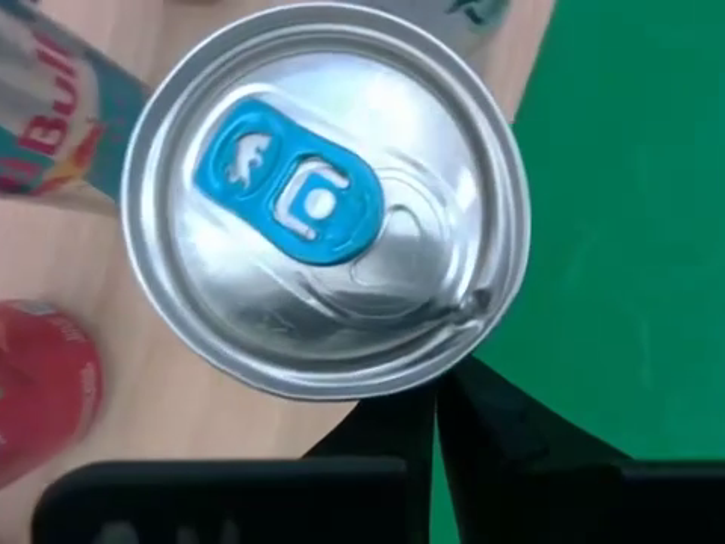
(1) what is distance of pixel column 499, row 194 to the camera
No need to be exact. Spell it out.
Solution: eight centimetres
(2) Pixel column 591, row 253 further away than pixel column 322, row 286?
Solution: yes
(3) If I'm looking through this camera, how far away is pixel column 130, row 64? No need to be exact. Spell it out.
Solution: twenty centimetres
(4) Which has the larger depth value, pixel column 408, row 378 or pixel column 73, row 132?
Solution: pixel column 73, row 132
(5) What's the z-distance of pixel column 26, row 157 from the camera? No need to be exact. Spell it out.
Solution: twelve centimetres
